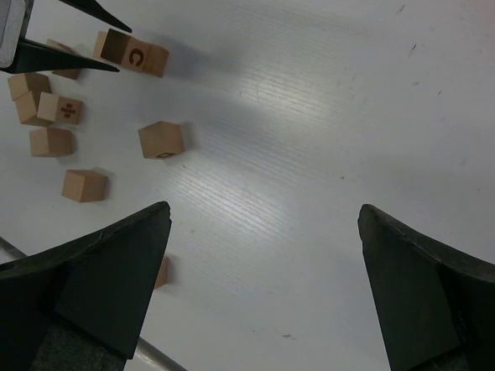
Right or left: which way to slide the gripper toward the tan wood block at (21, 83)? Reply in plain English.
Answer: In the photo, the tan wood block at (21, 83) is found to the left of the gripper.
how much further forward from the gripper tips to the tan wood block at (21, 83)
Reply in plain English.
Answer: To be level with the tan wood block at (21, 83), the gripper must still advance 0.239 metres.
